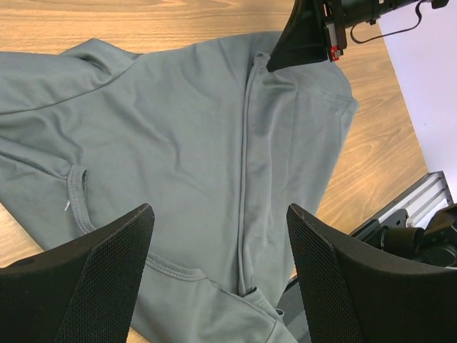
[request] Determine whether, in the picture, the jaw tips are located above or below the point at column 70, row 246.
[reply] Above.
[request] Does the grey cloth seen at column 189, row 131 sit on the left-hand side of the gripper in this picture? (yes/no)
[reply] Yes.
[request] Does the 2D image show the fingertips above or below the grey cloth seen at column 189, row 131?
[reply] Below.
